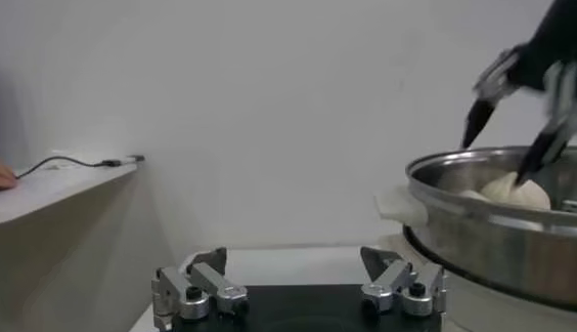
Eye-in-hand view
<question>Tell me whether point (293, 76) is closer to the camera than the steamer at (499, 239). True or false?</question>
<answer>false</answer>
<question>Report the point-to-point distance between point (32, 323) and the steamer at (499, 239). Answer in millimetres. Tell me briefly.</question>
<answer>The actual distance between point (32, 323) and the steamer at (499, 239) is close to 1056 mm.</answer>
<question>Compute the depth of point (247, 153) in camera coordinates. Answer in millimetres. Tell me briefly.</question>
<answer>The range from the camera to point (247, 153) is 700 mm.</answer>
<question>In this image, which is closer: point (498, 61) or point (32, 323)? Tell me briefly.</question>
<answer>Between point (498, 61) and point (32, 323), the one that comes first in depth is point (498, 61).</answer>
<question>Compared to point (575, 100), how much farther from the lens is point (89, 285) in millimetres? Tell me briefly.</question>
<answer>The range offset of point (89, 285) beyond point (575, 100) is 503 mm.</answer>
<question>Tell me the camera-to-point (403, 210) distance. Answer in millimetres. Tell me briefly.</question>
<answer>Looking through the camera, point (403, 210) is about 338 mm away.</answer>
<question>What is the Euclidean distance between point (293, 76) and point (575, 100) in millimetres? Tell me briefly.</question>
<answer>The distance from point (293, 76) to point (575, 100) is 460 mm.</answer>
